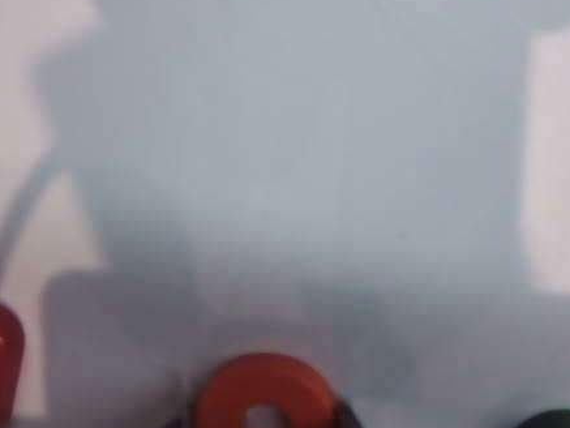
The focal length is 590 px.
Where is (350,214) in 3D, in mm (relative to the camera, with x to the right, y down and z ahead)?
(10, 0, 91)

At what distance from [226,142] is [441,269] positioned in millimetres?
39

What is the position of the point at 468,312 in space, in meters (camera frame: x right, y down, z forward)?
(0.029, 0.015, 0.092)

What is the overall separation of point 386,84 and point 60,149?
52 millimetres

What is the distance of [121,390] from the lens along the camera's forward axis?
4.11 inches

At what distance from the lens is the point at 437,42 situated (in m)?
0.08

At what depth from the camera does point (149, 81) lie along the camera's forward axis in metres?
0.09

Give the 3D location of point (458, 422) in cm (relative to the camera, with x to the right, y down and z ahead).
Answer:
(2.8, 3.4, 9.6)

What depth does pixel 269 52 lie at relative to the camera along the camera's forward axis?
8.7 cm

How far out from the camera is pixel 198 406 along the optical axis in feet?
0.32

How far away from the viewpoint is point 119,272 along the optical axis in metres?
0.10

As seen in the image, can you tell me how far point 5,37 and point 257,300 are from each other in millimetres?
56

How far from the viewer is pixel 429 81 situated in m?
0.09

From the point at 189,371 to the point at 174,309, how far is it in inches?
0.43

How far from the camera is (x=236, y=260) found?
96 mm

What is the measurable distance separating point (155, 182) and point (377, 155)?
3.5 centimetres

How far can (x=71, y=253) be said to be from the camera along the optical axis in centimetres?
10.0

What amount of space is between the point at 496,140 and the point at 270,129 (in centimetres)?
3.4
